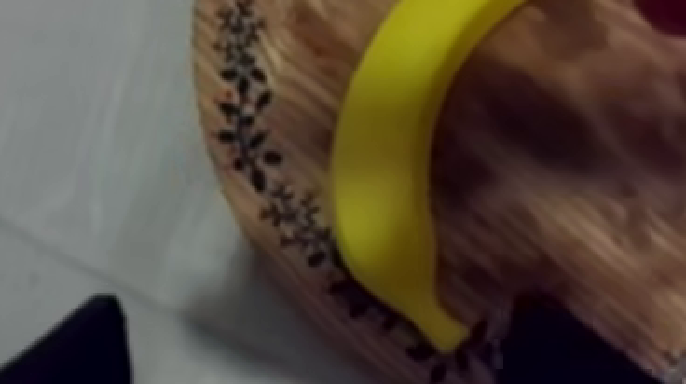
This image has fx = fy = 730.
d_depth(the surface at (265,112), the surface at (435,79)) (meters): 0.040
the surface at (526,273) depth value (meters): 0.243
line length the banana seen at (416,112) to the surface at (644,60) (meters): 0.087
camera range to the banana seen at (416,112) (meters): 0.225
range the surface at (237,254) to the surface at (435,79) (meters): 0.103
